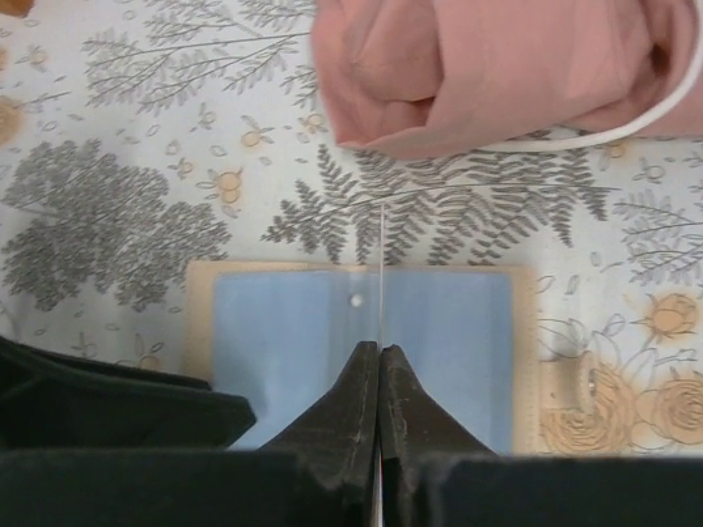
In this image, the depth of the spot at pixel 415,268 is roughly 0.255m.
As far as I can tell, the spot at pixel 109,228 is 0.289m from the camera.
From the lens, the spot at pixel 663,109 is about 0.221m away.
Between the spot at pixel 93,411 and the spot at pixel 288,96, the nearer to the camera turns out to be the spot at pixel 93,411.
From the spot at pixel 93,411 to the spot at pixel 20,63 it is 0.236m.
Measured from the camera, the spot at pixel 20,63 is 0.324m away.
